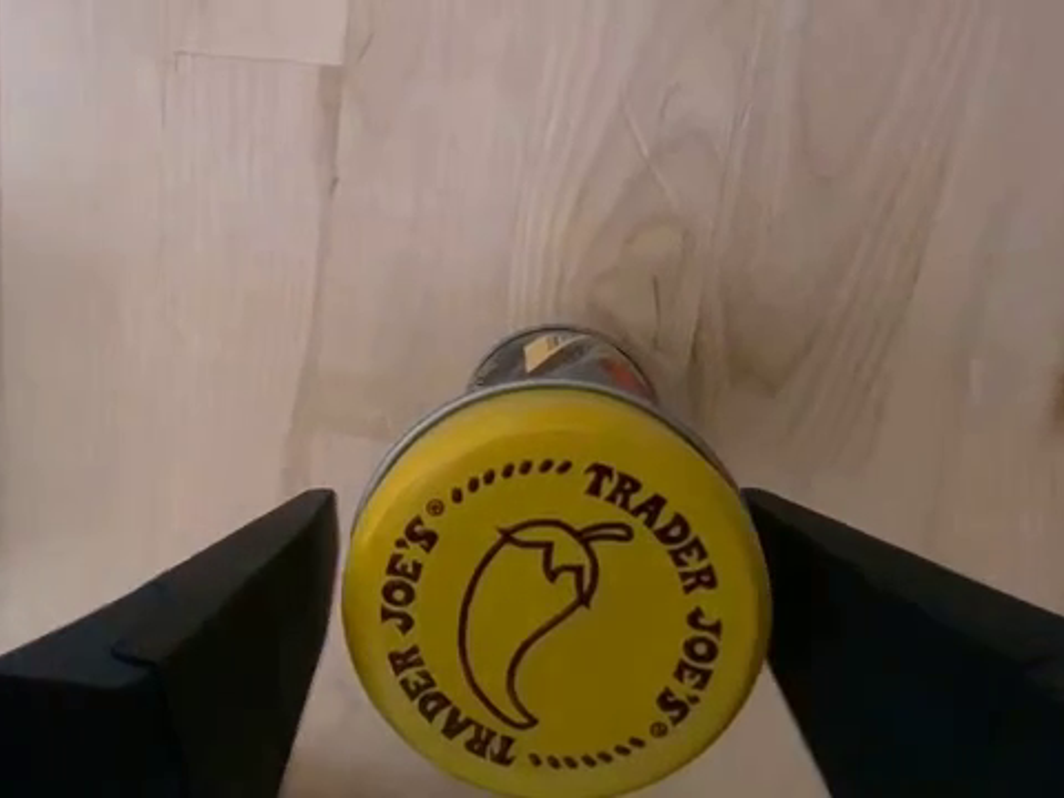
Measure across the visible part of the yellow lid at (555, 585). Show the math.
Real size ≈ 4.5 cm
Opposite edges: (389, 722), (712, 456)
Apparent size = √((712 - 389)² + (722 - 456)²) = 418 px
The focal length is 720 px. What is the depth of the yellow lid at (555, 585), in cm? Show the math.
Depth = focal length × real size / apparent size = 720 × 4.5 / 418 = 7.8 cm
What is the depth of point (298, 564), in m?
0.09
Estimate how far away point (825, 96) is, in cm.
16.0
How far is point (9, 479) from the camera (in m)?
0.21
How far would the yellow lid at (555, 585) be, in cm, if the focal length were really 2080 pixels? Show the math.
Depth = focal length × real size / apparent size = 2080 × 4.5 / 418 = 22.4 cm
